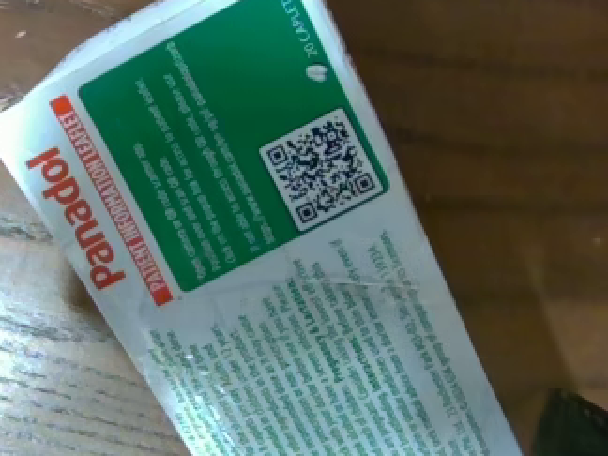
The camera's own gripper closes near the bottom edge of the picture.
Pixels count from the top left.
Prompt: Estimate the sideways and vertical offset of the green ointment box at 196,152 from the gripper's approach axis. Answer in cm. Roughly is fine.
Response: left 1 and up 4

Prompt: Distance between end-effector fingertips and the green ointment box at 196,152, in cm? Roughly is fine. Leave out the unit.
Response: 4

